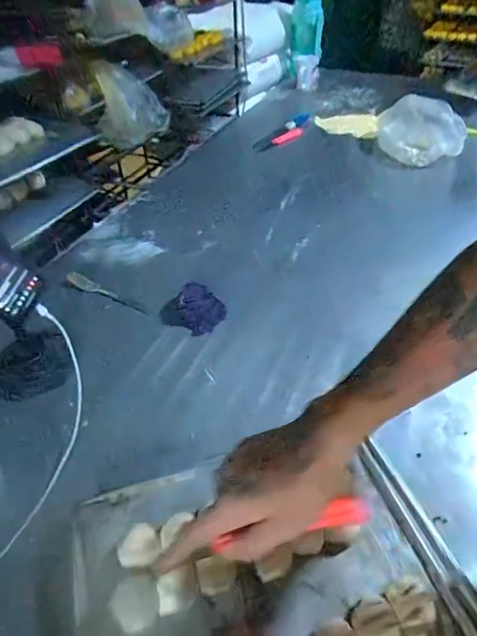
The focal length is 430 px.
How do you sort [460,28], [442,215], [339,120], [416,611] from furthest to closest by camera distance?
[460,28] → [339,120] → [442,215] → [416,611]

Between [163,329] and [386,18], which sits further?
[386,18]

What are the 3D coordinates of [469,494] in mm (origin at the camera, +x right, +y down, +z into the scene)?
(262, 201, 487)

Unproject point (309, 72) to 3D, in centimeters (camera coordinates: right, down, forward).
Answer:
(23.8, -81.9, 142.9)

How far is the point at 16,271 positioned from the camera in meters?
0.51

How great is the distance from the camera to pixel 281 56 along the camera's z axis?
1.47 meters

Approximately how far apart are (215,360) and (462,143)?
2.815ft

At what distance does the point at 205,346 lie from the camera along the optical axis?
0.67m

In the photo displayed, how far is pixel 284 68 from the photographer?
4.944 feet

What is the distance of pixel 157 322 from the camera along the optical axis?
683 mm

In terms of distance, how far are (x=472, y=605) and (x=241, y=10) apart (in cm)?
133.0

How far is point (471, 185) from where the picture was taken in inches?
41.42

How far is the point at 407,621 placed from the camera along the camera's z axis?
369 millimetres

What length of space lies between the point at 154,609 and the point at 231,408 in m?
0.27

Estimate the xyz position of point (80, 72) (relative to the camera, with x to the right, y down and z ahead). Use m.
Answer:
(-0.273, -0.425, 0.742)

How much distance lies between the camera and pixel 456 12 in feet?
6.39

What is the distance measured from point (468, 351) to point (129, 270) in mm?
598

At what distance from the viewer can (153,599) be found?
1.254 feet

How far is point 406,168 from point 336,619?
0.98 meters

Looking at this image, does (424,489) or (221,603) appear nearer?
(221,603)

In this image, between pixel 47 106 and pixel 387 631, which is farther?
pixel 47 106

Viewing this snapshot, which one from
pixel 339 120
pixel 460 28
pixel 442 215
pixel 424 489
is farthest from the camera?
pixel 460 28

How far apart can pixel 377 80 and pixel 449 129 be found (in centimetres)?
60.3
